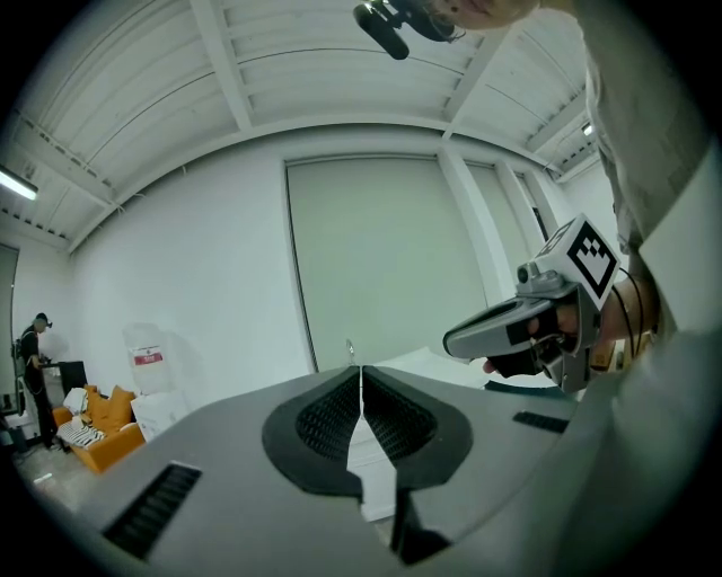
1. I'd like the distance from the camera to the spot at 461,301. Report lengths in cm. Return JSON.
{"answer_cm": 128.4}
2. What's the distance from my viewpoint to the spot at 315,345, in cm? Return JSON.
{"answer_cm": 107.7}
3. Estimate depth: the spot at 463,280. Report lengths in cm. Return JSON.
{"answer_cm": 131.4}
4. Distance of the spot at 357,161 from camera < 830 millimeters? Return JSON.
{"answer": false}
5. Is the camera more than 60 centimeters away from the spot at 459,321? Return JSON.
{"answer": true}
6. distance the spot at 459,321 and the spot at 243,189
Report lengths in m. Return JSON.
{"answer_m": 1.961}
